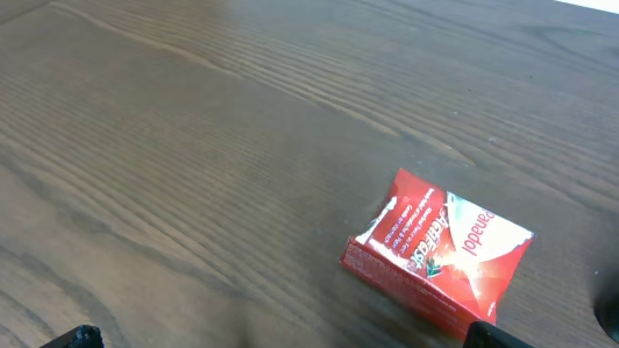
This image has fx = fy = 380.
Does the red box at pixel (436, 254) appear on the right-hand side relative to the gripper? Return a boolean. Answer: True
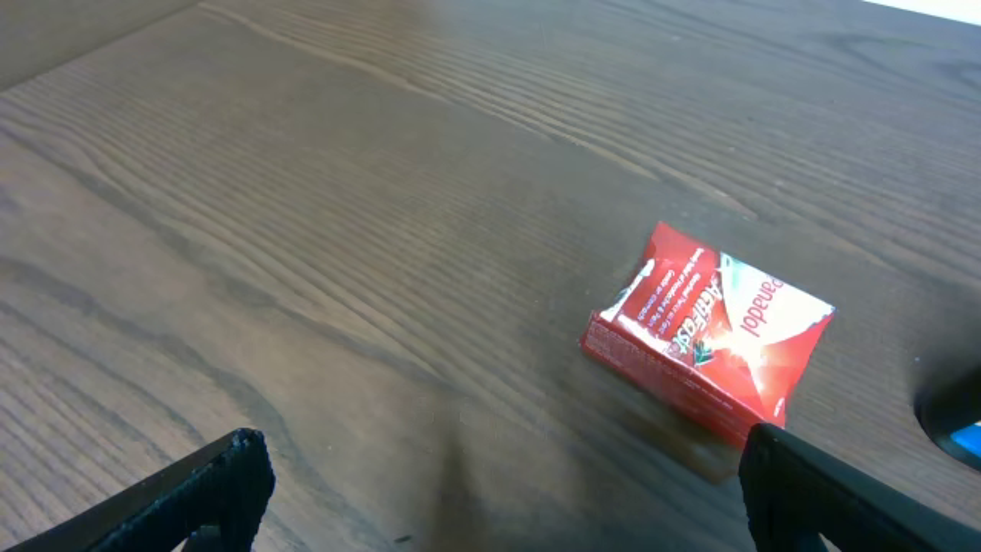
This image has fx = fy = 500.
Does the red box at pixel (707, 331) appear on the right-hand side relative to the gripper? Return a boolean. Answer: True
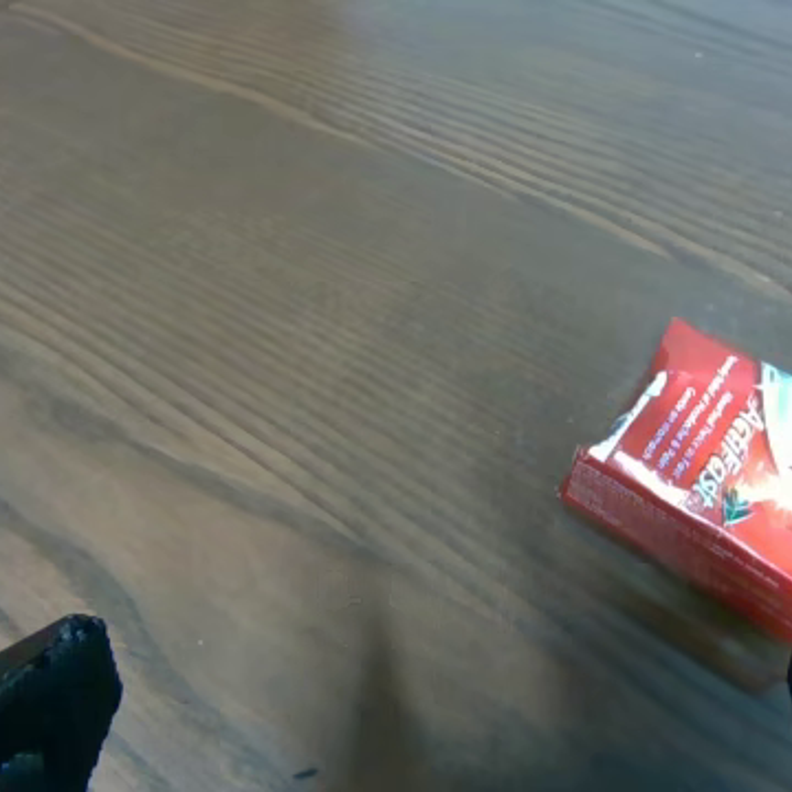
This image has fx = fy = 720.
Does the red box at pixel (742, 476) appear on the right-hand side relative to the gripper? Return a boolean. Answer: True
